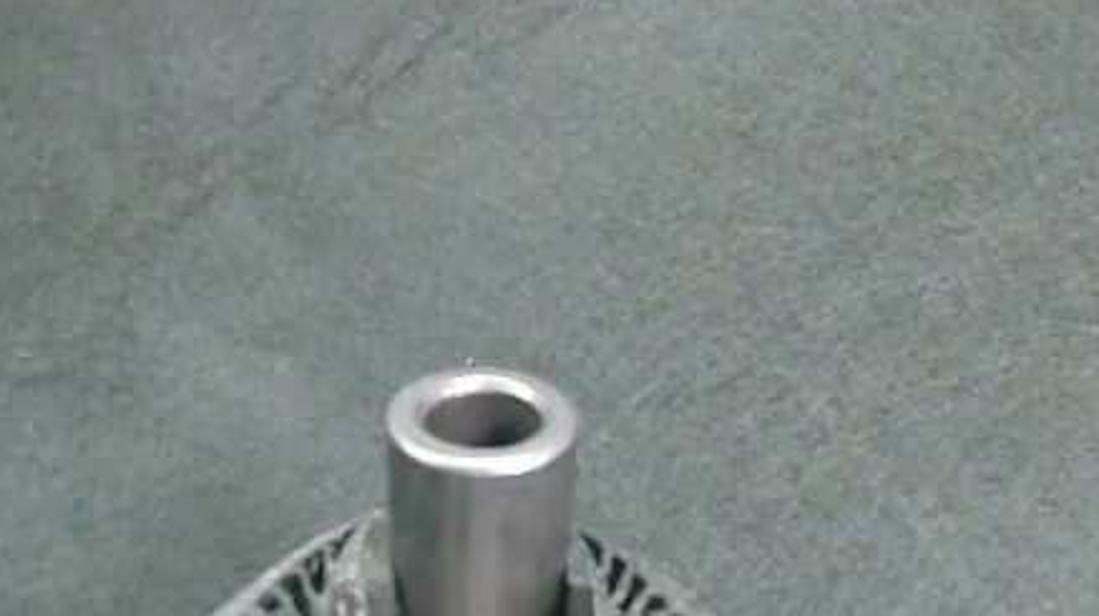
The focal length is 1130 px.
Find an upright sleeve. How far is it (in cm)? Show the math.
Pixel: (484, 489)
Edges: (388, 553), (567, 553)
Apparent size = 567 - 388 = 179 px
True size ≈ 1.8 cm
Distance from the camera = focal length · true size / apparent size = 1130 · 1.8 / 179 = 11.4 cm
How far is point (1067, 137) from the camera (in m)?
0.195
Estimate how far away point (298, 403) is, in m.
0.180
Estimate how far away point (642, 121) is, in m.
0.197
